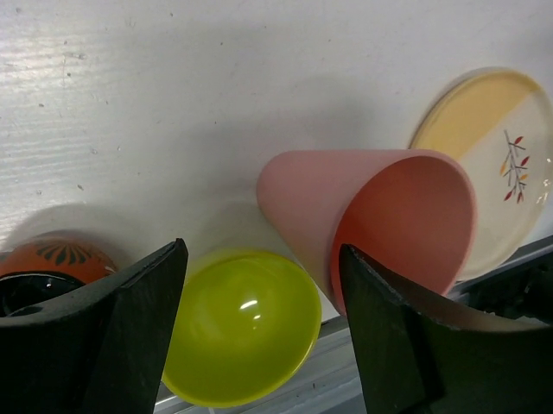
Which side edge of the image is the plate at pixel (492, 122) not close to, right or left?
left
Is the claim 'the plate at pixel (492, 122) is not on the left side of the photo' correct?
yes
